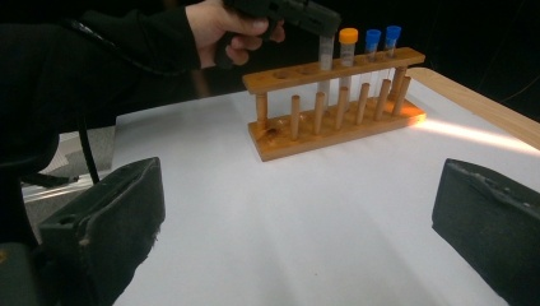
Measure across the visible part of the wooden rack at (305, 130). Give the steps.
Physical size ~ 19.5 cm
Edge pixels: (258, 117), (406, 87)
Size in the image = sqrt((406 - 258)**2 + (117 - 87)**2) = 151 px
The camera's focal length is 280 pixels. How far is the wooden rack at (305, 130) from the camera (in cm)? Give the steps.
Distance from the camera = focal length * physical size / size in the image = 280 * 19.5 / 151 = 36.2 cm
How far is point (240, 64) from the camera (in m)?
0.352
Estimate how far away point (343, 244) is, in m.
0.250
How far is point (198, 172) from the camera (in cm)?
33.0
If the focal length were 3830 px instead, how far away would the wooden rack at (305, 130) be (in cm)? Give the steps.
Distance from the camera = focal length * physical size / size in the image = 3830 * 19.5 / 151 = 494.6 cm
